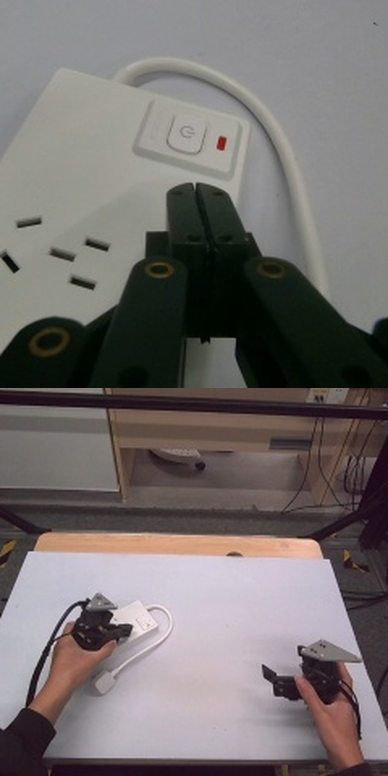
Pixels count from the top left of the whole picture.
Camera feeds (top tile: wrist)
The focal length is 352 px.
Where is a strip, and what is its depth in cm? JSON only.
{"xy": [58, 210], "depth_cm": 11.6}
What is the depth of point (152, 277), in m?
0.07
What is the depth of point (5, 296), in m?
0.10
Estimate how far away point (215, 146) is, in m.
0.13
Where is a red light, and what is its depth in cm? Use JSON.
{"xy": [222, 144], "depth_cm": 13.5}
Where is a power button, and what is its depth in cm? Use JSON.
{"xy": [186, 135], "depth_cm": 13.4}
